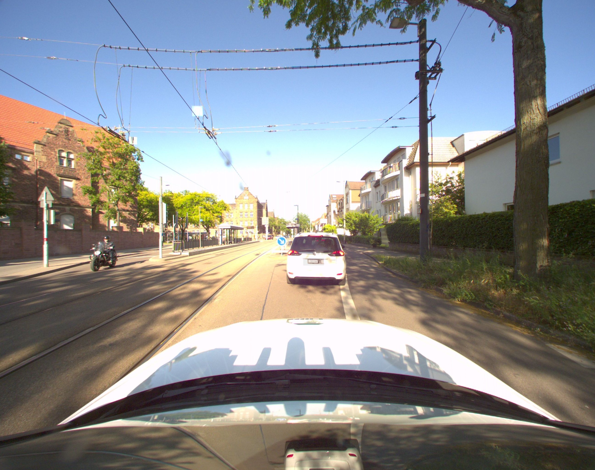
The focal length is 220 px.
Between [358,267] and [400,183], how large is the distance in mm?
18433

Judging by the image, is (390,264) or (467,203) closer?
(390,264)

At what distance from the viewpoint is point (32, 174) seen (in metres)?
28.4

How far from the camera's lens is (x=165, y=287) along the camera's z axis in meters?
6.84

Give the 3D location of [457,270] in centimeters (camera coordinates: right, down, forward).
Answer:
(408, 94, 582)

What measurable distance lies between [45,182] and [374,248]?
1645 inches

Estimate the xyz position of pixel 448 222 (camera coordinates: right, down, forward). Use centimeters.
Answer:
(769, -55, 1164)

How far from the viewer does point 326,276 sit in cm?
629

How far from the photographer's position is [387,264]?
408 inches

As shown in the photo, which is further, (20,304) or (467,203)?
(467,203)

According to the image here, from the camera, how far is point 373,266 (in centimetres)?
1103

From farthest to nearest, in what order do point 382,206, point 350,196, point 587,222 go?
point 350,196, point 382,206, point 587,222

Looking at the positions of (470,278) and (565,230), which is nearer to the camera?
(470,278)

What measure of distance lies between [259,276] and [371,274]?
4447mm

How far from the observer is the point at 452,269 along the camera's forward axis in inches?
237

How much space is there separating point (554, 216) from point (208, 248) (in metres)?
24.4

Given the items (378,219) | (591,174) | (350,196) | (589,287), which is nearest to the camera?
(589,287)

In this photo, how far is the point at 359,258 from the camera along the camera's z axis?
1457 cm

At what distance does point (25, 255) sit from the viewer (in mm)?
15248

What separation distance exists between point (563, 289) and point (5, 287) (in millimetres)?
14611

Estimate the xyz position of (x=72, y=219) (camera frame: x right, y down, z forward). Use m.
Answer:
(-32.11, -1.96, 31.22)

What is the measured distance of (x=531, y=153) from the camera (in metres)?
4.50

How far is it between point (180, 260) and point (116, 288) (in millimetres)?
8602
